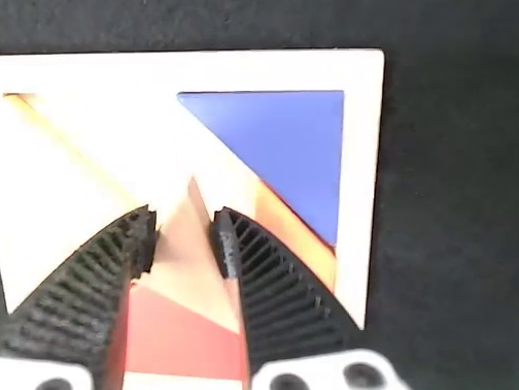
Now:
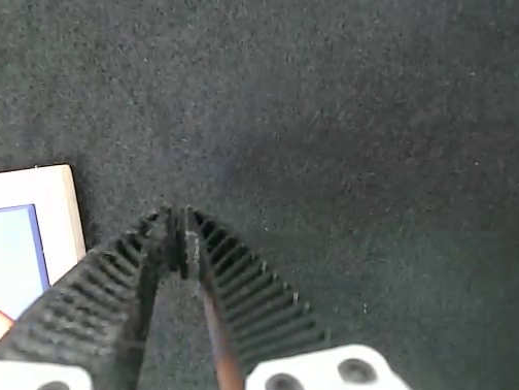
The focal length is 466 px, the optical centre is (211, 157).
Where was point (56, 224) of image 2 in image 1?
[361, 113]
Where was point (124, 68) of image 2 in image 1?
out of view
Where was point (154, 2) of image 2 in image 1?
out of view
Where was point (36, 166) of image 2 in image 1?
[338, 47]
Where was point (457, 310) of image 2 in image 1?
out of view
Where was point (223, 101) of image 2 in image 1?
out of view
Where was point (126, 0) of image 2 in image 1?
out of view
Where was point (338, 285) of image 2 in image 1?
out of view
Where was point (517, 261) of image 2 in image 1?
out of view
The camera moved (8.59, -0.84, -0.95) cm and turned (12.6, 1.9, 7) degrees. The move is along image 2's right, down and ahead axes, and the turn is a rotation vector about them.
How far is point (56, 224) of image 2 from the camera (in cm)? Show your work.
In image 1: (361, 113)
Lens distortion: small
Corrected for the turn = (361, 113) rotated by (-12.6, -1.9, -7) degrees = (344, 199)
Shift in x = 344 − 56 = 288 px
Pixels from centre = 344 − 211 = 133 px
Depth = (focal length × move right − pixels from centre × move ahead) / shift = (466 × 8.59 − 133 × (-0.95)) / 288 = (4002.94 − (-126.35)) / 288 = 4129.29 / 288 = 14.3 cm
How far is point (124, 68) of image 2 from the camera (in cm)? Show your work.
In image 1: out of view, so can't triangulate
Estimated depth ≈ 14.7 cm
